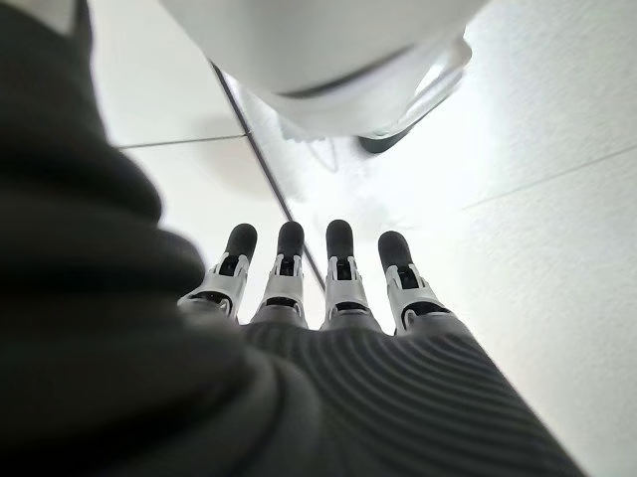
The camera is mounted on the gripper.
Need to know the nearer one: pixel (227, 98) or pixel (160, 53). That would be pixel (160, 53).
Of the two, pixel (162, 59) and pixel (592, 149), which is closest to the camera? Pixel (162, 59), by the look of it.
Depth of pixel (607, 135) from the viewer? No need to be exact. The depth is 47 cm.
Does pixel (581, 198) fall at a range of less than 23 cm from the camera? No.
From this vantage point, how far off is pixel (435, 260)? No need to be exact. Roughly 58 cm.
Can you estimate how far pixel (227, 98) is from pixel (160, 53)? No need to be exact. Straight line: 15 cm.
